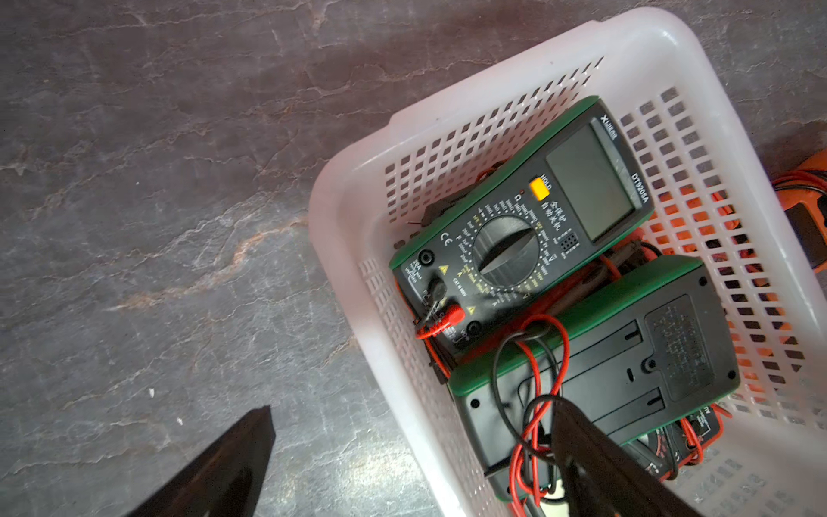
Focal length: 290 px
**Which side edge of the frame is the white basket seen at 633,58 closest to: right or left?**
right

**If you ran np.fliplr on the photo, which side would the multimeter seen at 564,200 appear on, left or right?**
left

